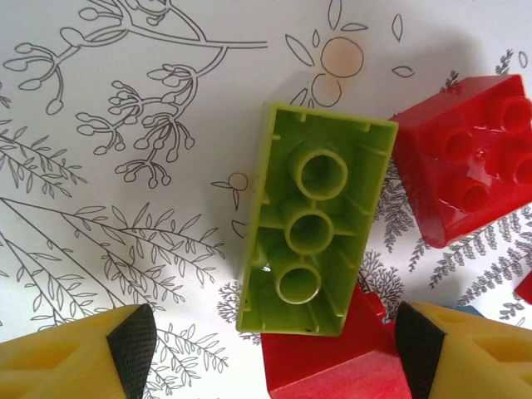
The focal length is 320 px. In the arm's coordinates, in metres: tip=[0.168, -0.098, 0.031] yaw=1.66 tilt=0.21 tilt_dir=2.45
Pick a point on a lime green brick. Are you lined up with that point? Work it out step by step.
Lime green brick: at (347, 153)
Going straight down, the gripper lands at: (273, 314)
Error right in the picture ≈ 0.023 m
Error up in the picture ≈ 0.045 m
Picture right, in the arm's axes = (cos(yaw), sin(yaw)) = (cos(1.66), sin(1.66)) = (-0.089, 0.996)
Picture up, in the arm's axes = (-sin(yaw), cos(yaw)) = (-0.996, -0.089)
Move = error right × picture right + error up × picture up = 0.023 × (-0.089, 0.996) + 0.045 × (-0.996, -0.089) = (-0.047, 0.019) m
Goal = tip + move = (0.168, -0.098) + (-0.047, 0.019) = (0.121, -0.079) m
Length of the move = √((-0.047)² + 0.019²) = 0.051 m
Lined up (within 0.02 m)? 0.051 ≥ 0.02, so no
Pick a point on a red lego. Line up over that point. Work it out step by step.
Red lego: at (462, 150)
Going straight down, the gripper lands at: (273, 314)
Error right in the picture ≈ 0.048 m
Error up in the picture ≈ 0.048 m
Picture right, in the arm's axes = (cos(yaw), sin(yaw)) = (cos(1.66), sin(1.66)) = (-0.089, 0.996)
Picture up, in the arm's axes = (-sin(yaw), cos(yaw)) = (-0.996, -0.089)
Move = error right × picture right + error up × picture up = 0.048 × (-0.089, 0.996) + 0.048 × (-0.996, -0.089) = (-0.052, 0.044) m
Goal = tip + move = (0.168, -0.098) + (-0.052, 0.044) = (0.116, -0.054) m
Length of the move = √((-0.052)² + 0.044²) = 0.068 m
Lined up to begin with (within 0.02 m)? 0.068 ≥ 0.02, so no
